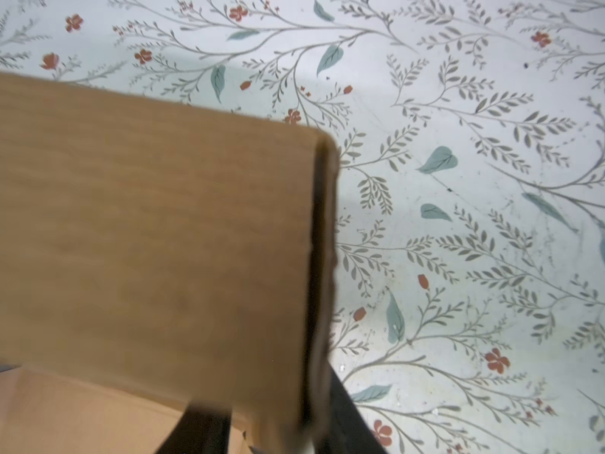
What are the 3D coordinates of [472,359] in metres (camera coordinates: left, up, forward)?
(-0.111, -0.082, 0.186)

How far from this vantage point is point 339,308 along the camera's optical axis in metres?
0.18

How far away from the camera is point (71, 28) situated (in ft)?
0.65

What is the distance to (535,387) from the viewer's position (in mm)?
187

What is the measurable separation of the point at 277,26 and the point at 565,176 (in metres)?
0.25

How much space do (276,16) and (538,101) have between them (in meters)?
0.23

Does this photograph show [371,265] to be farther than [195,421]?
Yes

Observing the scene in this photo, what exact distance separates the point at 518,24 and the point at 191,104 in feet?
0.94

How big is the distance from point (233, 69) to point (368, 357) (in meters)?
0.23

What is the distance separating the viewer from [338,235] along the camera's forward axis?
191 millimetres

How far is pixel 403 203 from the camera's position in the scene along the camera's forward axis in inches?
7.89

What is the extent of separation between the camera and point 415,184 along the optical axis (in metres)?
0.20

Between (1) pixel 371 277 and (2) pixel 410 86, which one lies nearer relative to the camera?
(1) pixel 371 277

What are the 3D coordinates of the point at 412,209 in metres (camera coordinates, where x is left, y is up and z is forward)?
(-0.080, 0.012, 0.200)

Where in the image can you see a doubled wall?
(321, 255)

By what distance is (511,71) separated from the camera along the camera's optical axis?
0.755ft

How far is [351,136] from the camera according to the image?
0.21m

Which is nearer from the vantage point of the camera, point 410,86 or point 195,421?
point 195,421
